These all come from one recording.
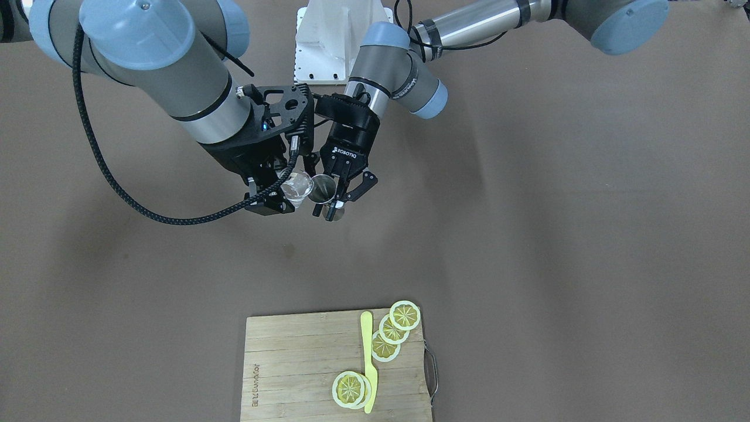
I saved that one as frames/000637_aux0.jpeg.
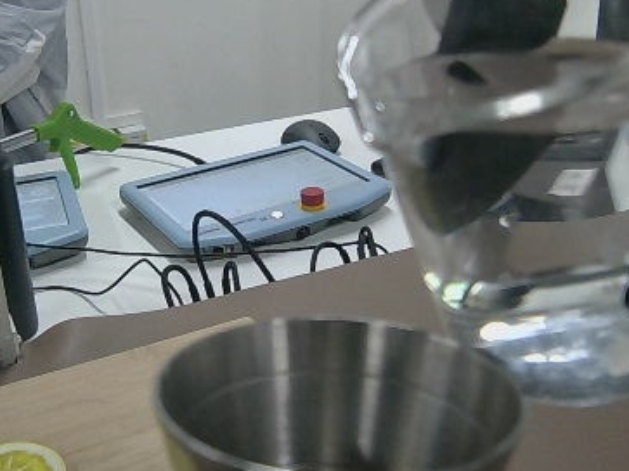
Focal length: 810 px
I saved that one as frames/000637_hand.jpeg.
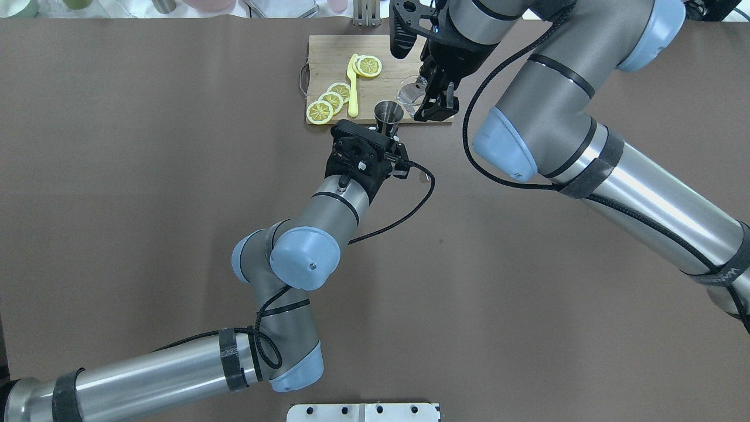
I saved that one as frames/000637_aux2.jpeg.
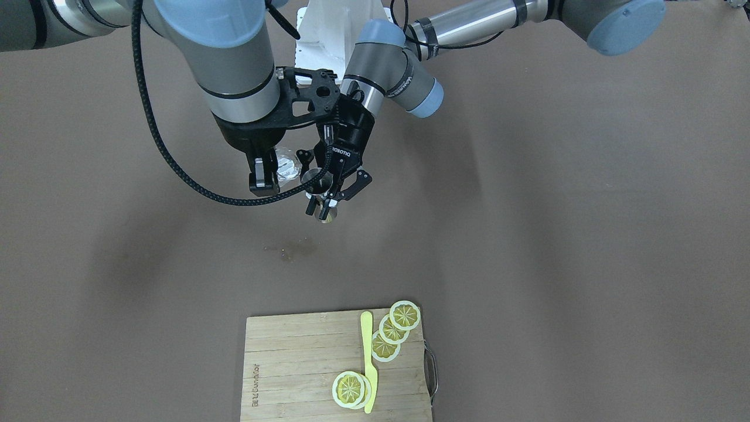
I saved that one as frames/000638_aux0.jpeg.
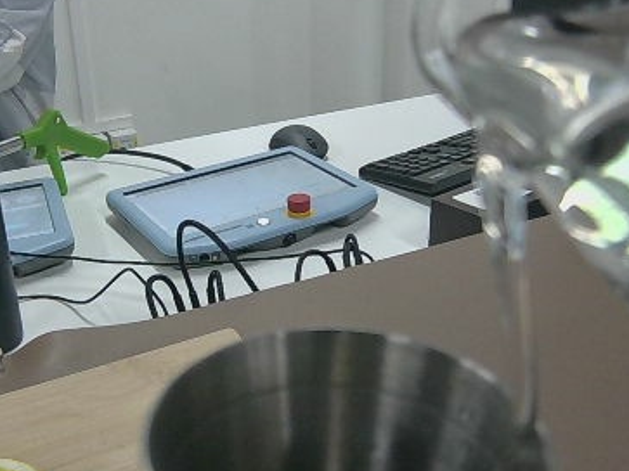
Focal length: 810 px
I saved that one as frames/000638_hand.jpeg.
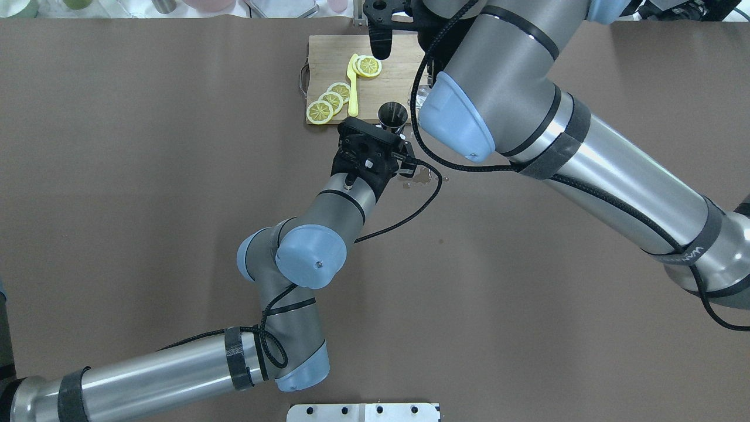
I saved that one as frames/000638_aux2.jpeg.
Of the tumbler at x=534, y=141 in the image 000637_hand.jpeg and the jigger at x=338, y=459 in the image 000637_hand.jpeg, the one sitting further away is the jigger.
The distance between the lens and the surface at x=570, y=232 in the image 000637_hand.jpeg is 118 mm.
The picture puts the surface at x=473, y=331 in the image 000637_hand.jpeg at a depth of 141 mm.
